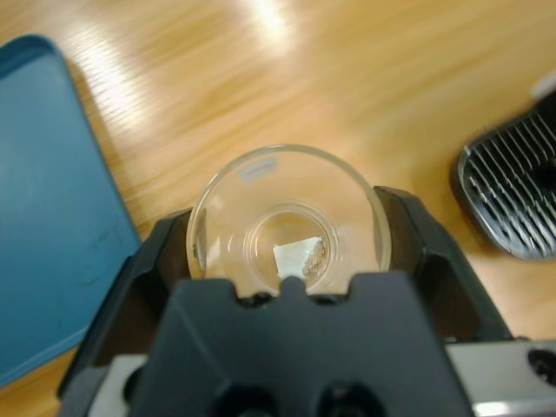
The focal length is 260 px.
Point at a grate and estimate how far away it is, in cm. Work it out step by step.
Pixel: (506, 169)
Edges: (505, 124), (505, 250)
Apparent span = 250 − 124 = 126 px
True span ≈ 7.6 cm
Distance from the camera = focal length × true span ÷ apparent span = 260 × 7.6 ÷ 126 = 15.7 cm
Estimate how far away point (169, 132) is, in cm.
18.7
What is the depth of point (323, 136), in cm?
18.2
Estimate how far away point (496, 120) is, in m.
0.178
